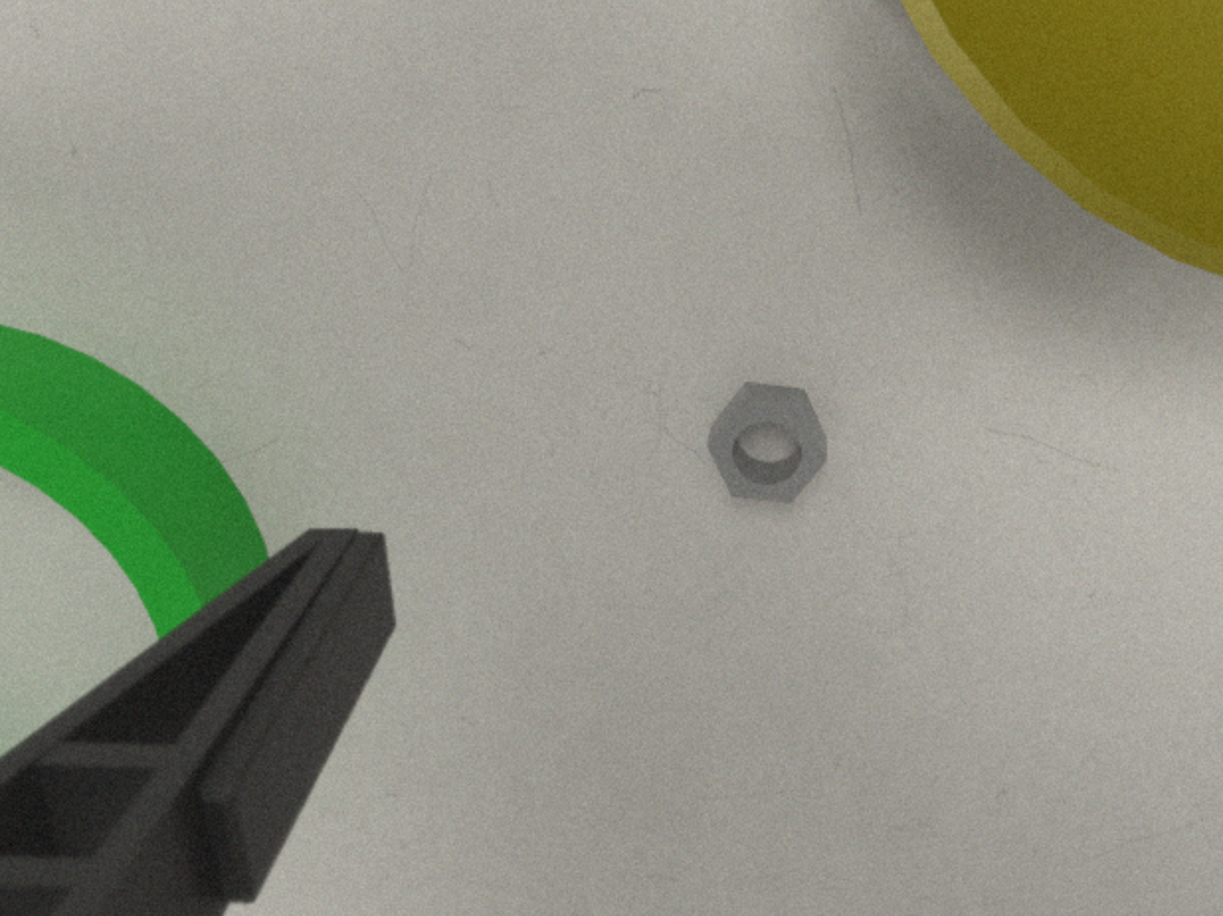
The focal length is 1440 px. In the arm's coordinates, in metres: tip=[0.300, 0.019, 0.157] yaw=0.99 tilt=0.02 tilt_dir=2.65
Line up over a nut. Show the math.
Nut: at (768, 473)
Spot straight below the gripper: (894, 196)
Offset right in the image ≈ -0.018 m
Offset up in the image ≈ -0.043 m
Image right, in the arm's axes = (cos(yaw), sin(yaw)) = (cos(0.99), sin(0.99)) = (0.549, 0.836)
Image up, in the arm's axes = (-sin(yaw), cos(yaw)) = (-0.836, 0.549)
Move = offset right × image right + offset up × image up = -0.018 × (0.549, 0.836) + (-0.043) × (-0.836, 0.549) = (0.026, -0.039) m
Goal = tip + move = (0.300, 0.019) + (0.026, -0.039) = (0.326, -0.020) m
Length of the move = √(0.026² + (-0.039)²) = 0.047 m
Lined up already (within 0.02 m)? 0.047 ≥ 0.02, so no
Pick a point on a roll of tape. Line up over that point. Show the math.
Roll of tape: at (105, 469)
Spot straight below the gripper: (894, 196)
Offset right in the image ≈ -0.114 m
Offset up in the image ≈ -0.036 m
Image right, in the arm's axes = (cos(yaw), sin(yaw)) = (cos(0.99), sin(0.99)) = (0.549, 0.836)
Image up, in the arm's axes = (-sin(yaw), cos(yaw)) = (-0.836, 0.549)
Move = offset right × image right + offset up × image up = -0.114 × (0.549, 0.836) + (-0.036) × (-0.836, 0.549) = (-0.032, -0.115) m
Goal = tip + move = (0.300, 0.019) + (-0.032, -0.115) = (0.268, -0.096) m
Length of the move = √((-0.032)² + (-0.115)²) = 0.119 m
Lined up already (within 0.02 m)? 0.119 ≥ 0.02, so no
